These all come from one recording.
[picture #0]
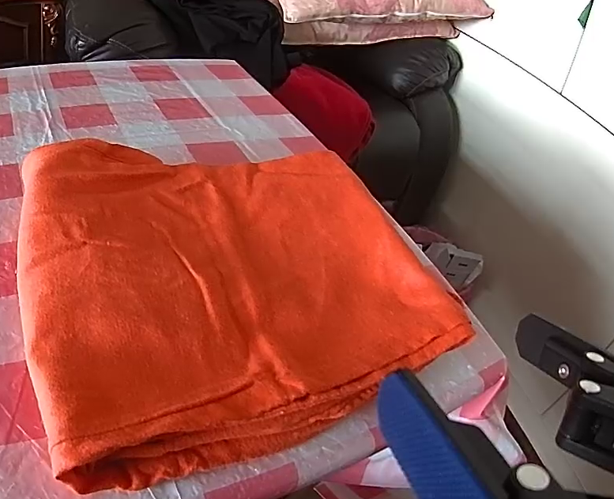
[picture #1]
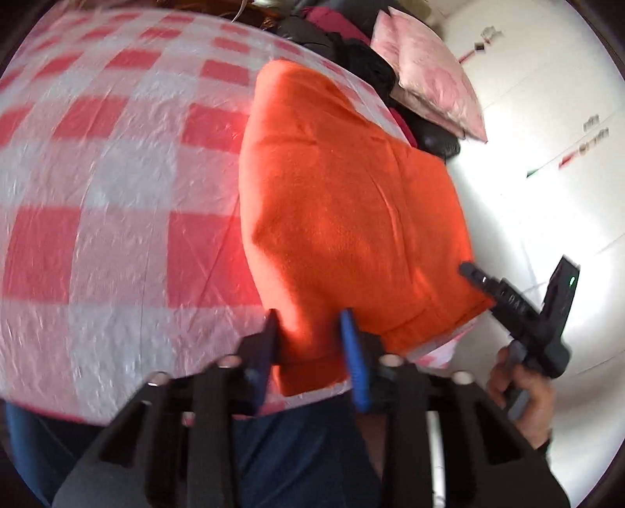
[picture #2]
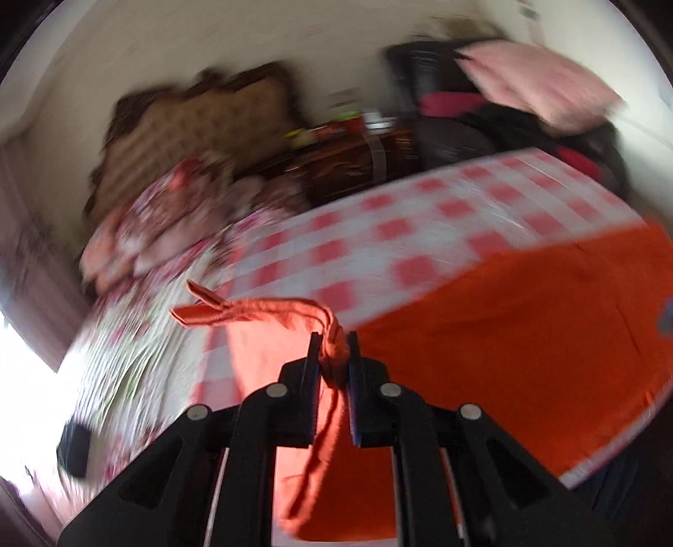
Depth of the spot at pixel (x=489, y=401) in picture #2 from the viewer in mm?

173 mm

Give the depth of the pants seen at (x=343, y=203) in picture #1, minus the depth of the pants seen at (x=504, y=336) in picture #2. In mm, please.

-55 mm

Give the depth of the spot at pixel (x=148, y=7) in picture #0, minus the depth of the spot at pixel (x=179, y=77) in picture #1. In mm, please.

679 mm

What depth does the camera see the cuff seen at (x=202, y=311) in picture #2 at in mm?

206 mm

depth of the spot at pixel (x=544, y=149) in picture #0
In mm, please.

978 mm

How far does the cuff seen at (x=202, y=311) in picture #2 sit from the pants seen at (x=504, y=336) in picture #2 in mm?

282 mm

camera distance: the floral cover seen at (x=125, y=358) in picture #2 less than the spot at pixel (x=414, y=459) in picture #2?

nope

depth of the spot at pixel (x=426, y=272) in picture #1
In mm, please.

190 mm

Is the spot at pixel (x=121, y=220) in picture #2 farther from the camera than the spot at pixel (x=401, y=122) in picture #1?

yep

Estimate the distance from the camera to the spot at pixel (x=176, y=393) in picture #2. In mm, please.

474 mm

